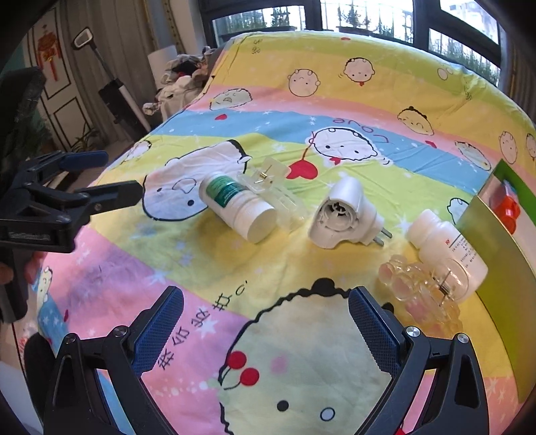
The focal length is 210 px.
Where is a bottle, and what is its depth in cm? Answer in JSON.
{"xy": [241, 209], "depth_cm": 17.0}
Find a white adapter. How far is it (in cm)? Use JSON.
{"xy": [345, 216], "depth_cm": 16.6}
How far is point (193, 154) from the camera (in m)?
0.278
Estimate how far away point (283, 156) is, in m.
0.267
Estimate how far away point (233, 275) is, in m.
0.170
